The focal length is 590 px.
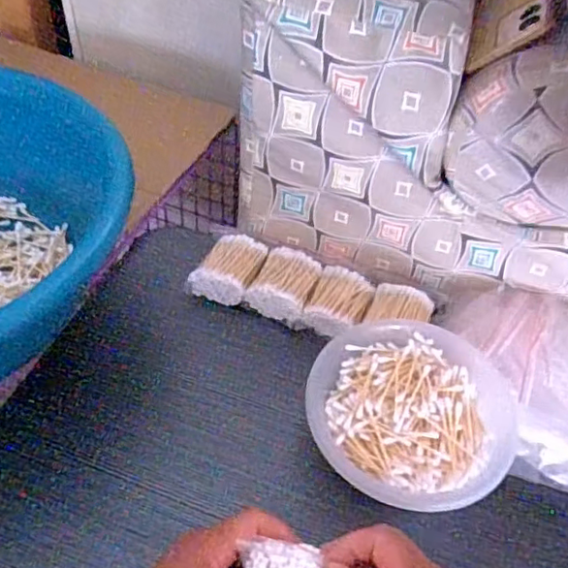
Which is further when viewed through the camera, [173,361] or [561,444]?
[173,361]

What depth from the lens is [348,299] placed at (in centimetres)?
59.5

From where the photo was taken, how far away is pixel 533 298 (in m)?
0.583

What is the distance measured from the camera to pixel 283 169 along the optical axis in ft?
1.883

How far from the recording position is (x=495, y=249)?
0.570m

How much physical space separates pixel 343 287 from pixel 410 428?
17.1 centimetres

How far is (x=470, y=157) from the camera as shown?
508 millimetres

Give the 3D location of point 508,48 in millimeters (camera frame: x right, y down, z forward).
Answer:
(178, -186, 467)

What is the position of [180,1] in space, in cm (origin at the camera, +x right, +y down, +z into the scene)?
(-14.6, -40.0, 83.4)

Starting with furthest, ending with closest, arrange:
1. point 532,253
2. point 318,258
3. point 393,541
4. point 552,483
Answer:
point 318,258 → point 532,253 → point 552,483 → point 393,541

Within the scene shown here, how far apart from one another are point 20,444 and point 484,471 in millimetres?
390

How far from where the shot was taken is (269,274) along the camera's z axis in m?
0.609

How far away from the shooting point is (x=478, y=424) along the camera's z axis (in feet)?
1.583

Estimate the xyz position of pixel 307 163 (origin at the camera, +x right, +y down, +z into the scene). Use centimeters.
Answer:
(2.2, -11.4, 55.8)

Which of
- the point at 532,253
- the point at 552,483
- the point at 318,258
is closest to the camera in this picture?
the point at 552,483

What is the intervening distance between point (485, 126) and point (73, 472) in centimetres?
46.6

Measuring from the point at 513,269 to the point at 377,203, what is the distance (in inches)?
5.93

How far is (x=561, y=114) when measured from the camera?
1.497ft

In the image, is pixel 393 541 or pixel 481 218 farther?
pixel 481 218

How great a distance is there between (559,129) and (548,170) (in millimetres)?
39

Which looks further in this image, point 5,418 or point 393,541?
point 5,418

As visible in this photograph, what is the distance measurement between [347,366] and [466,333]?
0.400 ft

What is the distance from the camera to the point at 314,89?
0.504 metres
